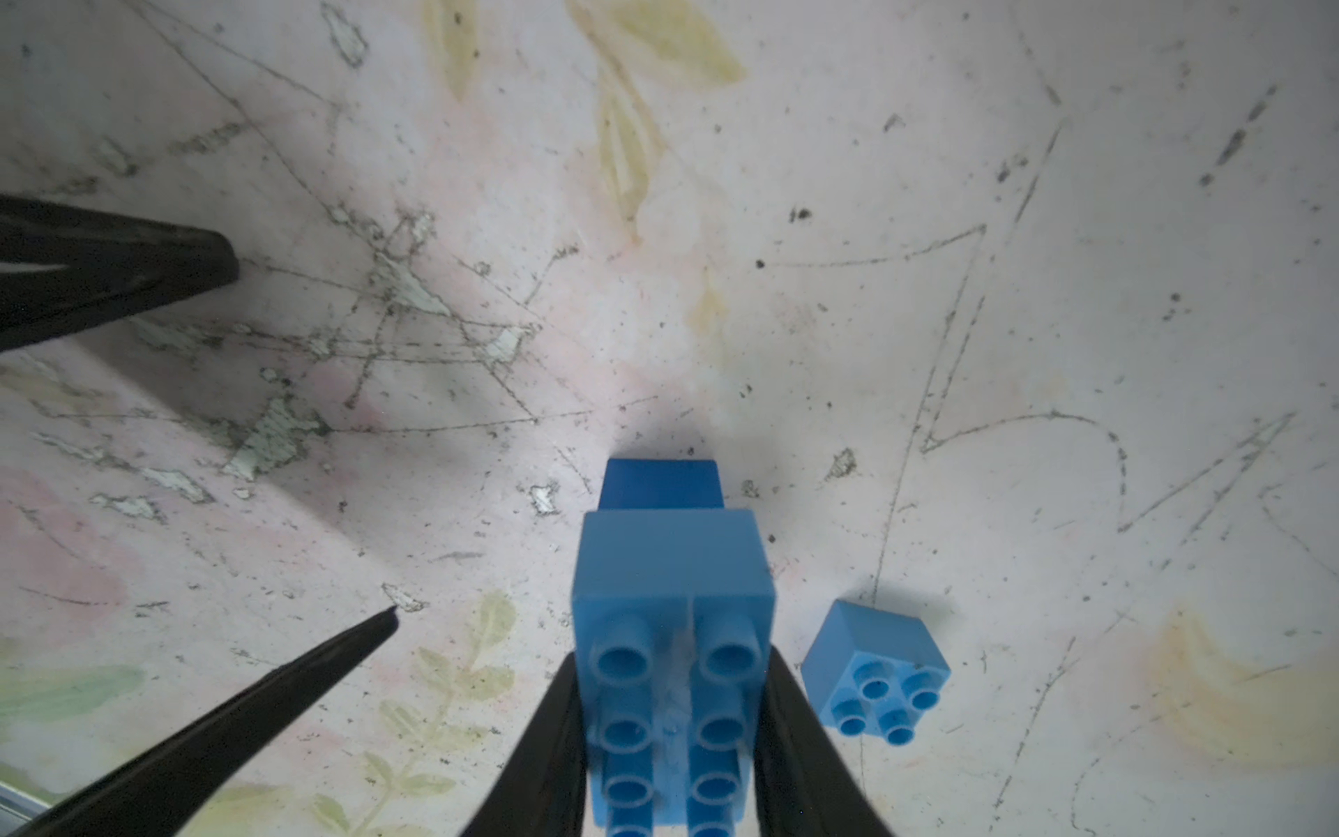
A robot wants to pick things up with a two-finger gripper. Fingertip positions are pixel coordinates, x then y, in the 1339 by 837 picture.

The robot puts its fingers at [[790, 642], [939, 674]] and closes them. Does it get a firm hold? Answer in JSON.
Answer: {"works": true}

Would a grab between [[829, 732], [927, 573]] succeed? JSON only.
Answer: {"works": true}

